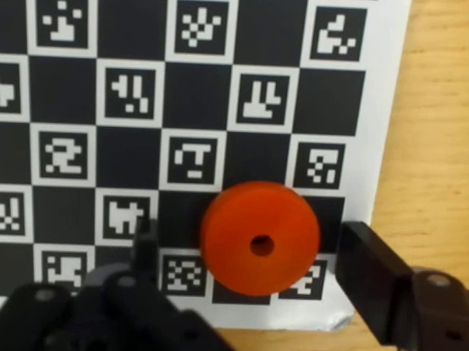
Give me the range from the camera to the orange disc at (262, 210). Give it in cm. I'd estimate 15.4cm.
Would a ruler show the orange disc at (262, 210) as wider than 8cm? No
